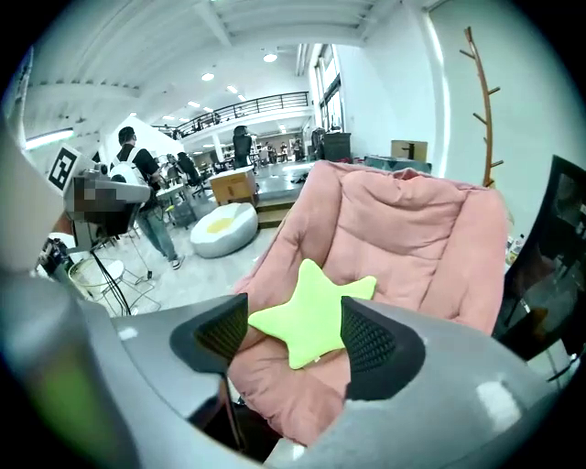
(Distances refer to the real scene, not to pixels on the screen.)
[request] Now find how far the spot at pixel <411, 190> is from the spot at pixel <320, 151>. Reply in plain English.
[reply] A straight line from the spot at pixel <320, 151> to the spot at pixel <411, 190> would be 241.1cm long.
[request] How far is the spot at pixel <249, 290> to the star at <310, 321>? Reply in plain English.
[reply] Going straight from the spot at pixel <249, 290> to the star at <310, 321> covers 19.1cm.
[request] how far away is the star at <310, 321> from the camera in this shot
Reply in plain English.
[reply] The distance between the lens and the star at <310, 321> is 31.8cm.
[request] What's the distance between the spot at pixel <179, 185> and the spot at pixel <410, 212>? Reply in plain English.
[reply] The real-world distance between the spot at pixel <179, 185> and the spot at pixel <410, 212> is approximately 320.3cm.
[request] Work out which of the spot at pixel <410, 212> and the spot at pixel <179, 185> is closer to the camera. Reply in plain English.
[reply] Between the spot at pixel <410, 212> and the spot at pixel <179, 185>, the one that comes first in depth is the spot at pixel <410, 212>.
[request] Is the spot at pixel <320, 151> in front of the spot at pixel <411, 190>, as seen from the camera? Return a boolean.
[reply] false
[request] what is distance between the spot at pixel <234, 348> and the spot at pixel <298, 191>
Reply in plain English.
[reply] The 3D distance between the spot at pixel <234, 348> and the spot at pixel <298, 191> comes to 228.3cm.
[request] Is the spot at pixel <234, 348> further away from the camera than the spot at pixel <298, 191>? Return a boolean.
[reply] false
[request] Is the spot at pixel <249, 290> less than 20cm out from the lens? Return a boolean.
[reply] false
